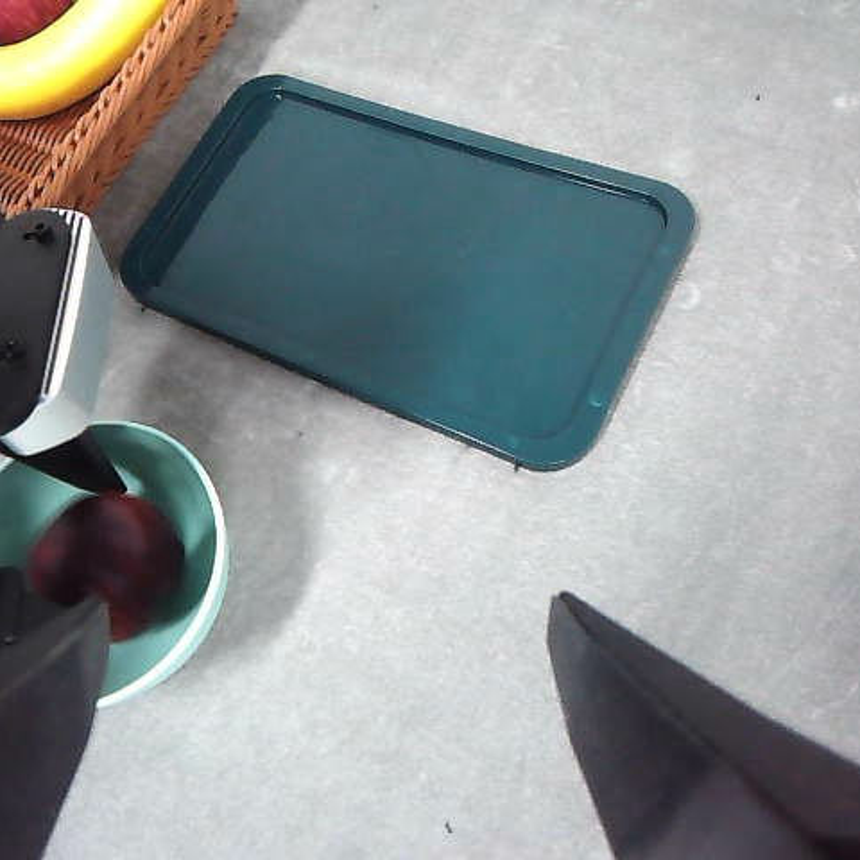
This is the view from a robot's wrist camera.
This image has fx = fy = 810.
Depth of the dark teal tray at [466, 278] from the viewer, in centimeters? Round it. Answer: About 40 cm from the camera.
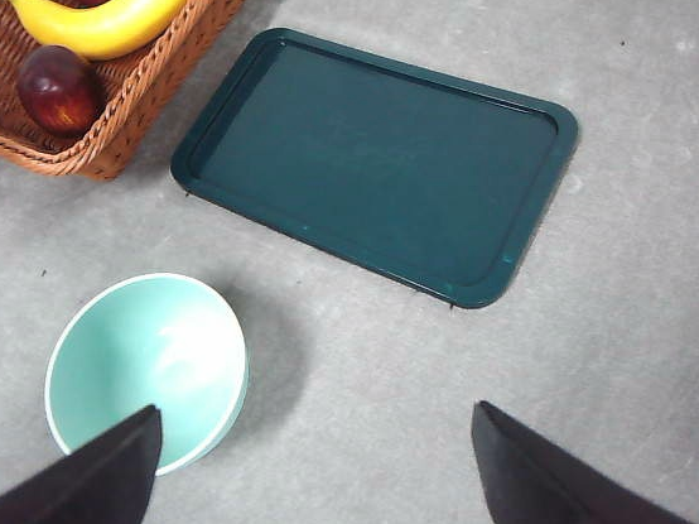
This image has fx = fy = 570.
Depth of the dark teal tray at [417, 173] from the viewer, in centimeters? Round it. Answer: About 40 cm from the camera.
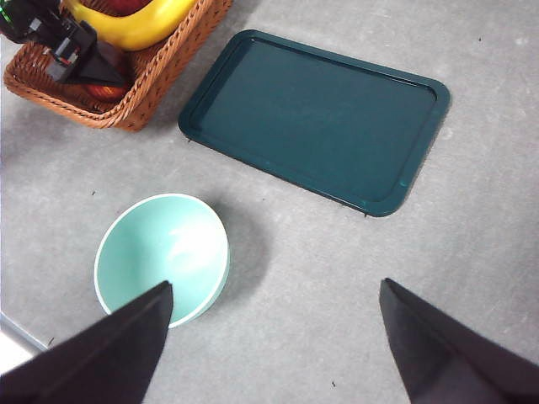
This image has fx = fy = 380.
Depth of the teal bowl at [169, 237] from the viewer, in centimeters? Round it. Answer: About 39 cm from the camera.
